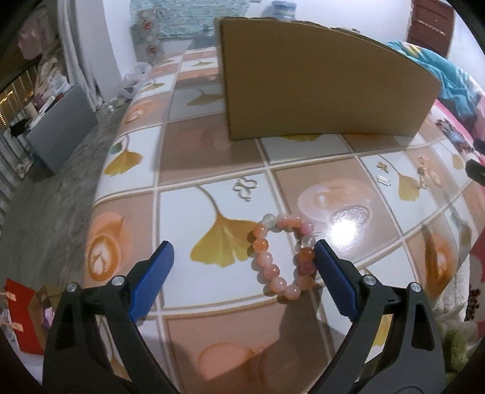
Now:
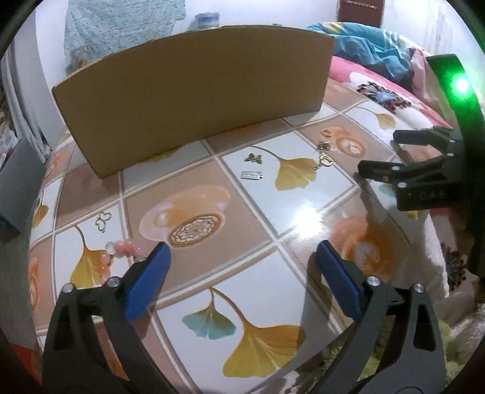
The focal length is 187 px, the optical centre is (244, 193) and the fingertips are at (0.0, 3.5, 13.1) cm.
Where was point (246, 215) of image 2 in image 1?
[384, 213]
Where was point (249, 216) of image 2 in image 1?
[386, 215]
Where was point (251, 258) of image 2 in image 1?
[389, 248]
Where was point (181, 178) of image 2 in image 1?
[331, 166]
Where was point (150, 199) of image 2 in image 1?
[304, 178]
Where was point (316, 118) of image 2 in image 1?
[413, 144]
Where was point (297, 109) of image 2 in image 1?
[403, 132]
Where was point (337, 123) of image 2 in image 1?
[427, 153]
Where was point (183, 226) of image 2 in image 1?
[342, 211]
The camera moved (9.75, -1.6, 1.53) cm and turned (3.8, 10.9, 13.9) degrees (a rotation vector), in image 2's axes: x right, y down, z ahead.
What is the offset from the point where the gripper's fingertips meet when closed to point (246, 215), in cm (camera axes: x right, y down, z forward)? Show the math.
Same point in image 1: (384, 213)
Lens distortion: too large to triangulate
Estimated depth ≈ 13.4 cm
Right of the camera = (x - centre x) * depth / focal length = (246 - 244) * 13.4 / 187 = 0.1 cm
Down from the camera = (y - centre y) * depth / focal length = (215 - 193) * 13.4 / 187 = 1.6 cm
From the fingertips = (right, down, depth) - fingertips = (0.1, 1.6, 13.4) - (0.0, 3.5, 13.1) = (0.1, -1.9, 0.3) cm
Would closing now pinch that exact spot? maybe
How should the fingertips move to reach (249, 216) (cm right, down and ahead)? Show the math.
Same point in image 1: (386, 215)
Lens distortion: too large to triangulate
Estimated depth ≈ 13.3 cm
Right of the camera = (x - centre x) * depth / focal length = (249 - 244) * 13.3 / 187 = 0.4 cm
Down from the camera = (y - centre y) * depth / focal length = (216 - 193) * 13.3 / 187 = 1.6 cm
From the fingertips = (right, down, depth) - fingertips = (0.4, 1.6, 13.3) - (0.0, 3.5, 13.1) = (0.4, -1.9, 0.2) cm
Would closing now pinch that exact spot? maybe
